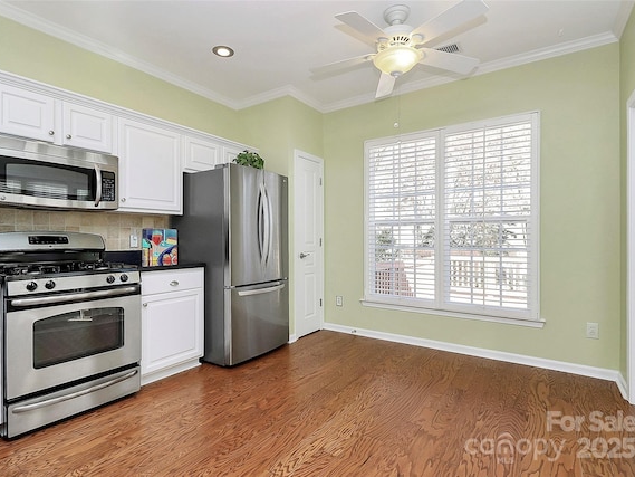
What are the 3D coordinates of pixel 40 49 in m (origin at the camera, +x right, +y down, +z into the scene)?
(-2.06, -1.41, 2.58)

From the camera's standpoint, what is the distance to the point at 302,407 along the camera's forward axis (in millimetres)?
2424

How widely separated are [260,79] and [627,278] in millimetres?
3496

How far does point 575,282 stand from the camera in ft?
9.98

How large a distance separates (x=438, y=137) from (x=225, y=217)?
88.6 inches

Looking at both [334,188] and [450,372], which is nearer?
[450,372]

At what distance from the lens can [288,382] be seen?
2825 mm

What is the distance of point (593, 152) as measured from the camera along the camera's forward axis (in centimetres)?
297

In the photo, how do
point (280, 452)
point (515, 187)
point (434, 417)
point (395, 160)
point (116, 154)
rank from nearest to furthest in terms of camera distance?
point (280, 452), point (434, 417), point (116, 154), point (515, 187), point (395, 160)

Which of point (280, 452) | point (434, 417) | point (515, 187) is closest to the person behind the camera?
point (280, 452)

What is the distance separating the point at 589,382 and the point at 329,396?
80.7 inches

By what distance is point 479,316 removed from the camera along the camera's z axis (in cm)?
345

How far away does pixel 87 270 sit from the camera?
93.4 inches

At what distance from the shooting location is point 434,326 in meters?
3.69

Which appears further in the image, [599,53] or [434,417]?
[599,53]

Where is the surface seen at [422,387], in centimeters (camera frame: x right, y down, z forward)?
(80, 114, 276)

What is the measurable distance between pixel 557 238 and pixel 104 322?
3.63m

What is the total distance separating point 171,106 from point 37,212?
1.61 meters

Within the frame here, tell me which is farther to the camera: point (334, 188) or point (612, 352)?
point (334, 188)

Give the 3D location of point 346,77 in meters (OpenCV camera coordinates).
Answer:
(0.29, -1.63, 3.63)

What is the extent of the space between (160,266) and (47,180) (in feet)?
3.16

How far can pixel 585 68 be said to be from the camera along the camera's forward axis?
9.87 feet

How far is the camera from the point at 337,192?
4336 millimetres
